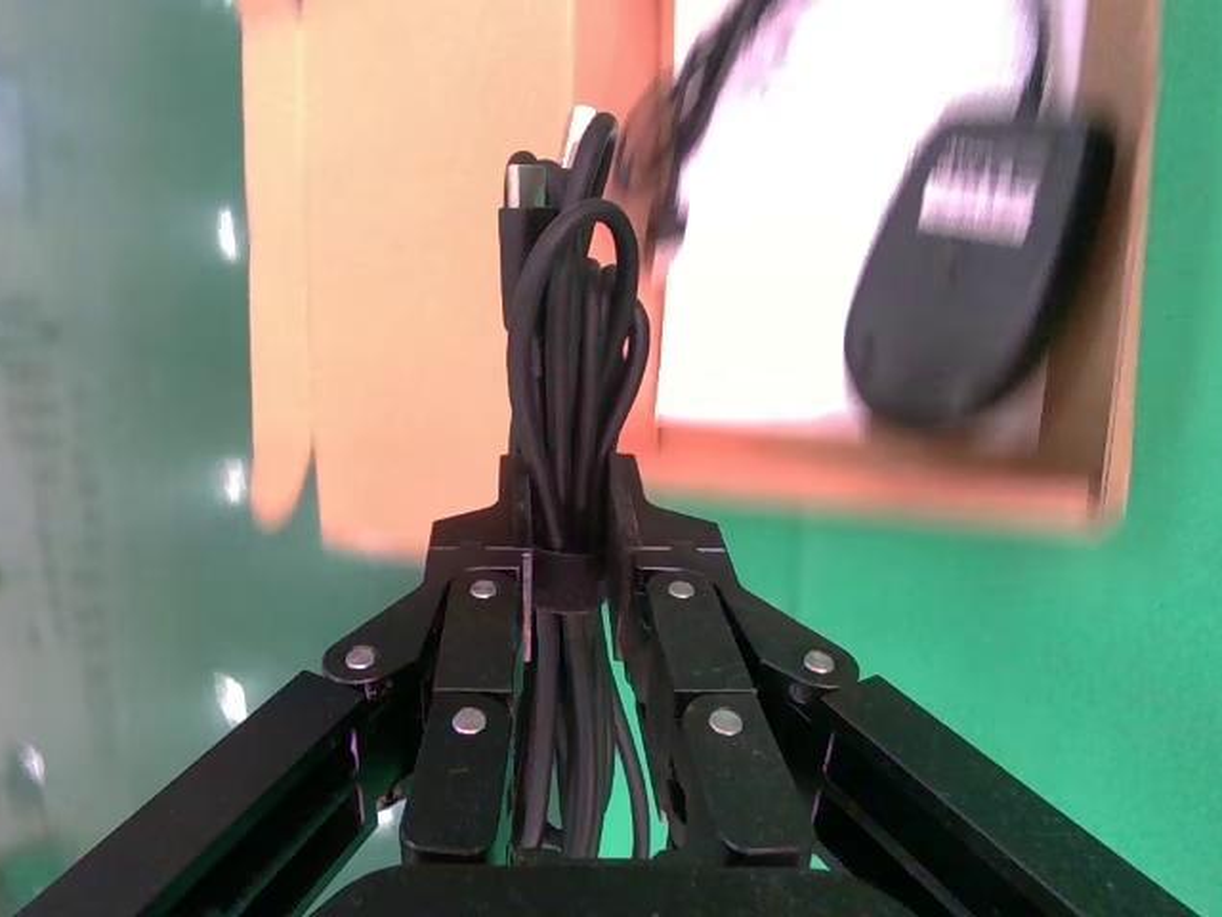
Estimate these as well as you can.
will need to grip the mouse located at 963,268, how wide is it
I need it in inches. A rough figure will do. 2
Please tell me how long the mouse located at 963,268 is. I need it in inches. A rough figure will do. 4
